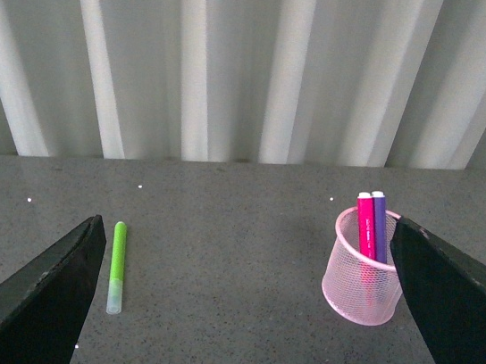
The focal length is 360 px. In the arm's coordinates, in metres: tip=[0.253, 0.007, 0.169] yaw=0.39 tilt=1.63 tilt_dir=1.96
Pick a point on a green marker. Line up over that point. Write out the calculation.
Green marker: at (115, 267)
Where the gripper would land: below the image
Gap right in the image: about -0.118 m
Gap up in the image: about 0.241 m
Image right, in the arm's axes = (cos(yaw), sin(yaw)) = (cos(0.39), sin(0.39)) = (0.925, 0.380)
Image up, in the arm's axes = (-sin(yaw), cos(yaw)) = (-0.380, 0.925)
Move = gap right * image right + gap up * image up = -0.118 * (0.925, 0.380) + 0.241 * (-0.380, 0.925) = (-0.201, 0.178) m
New position = tip + move = (0.253, 0.007) + (-0.201, 0.178) = (0.052, 0.185) m
Length of the move = sqrt((-0.201)^2 + 0.178^2) = 0.268 m
Lined up before moving (within 0.02 m)? 0.268 >= 0.02, so no
